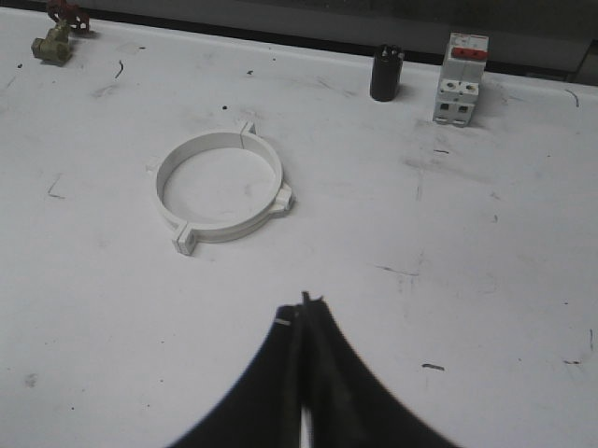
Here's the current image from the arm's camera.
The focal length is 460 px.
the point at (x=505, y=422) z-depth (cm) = 31.0
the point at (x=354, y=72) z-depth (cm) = 53.3
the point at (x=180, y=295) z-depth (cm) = 37.5
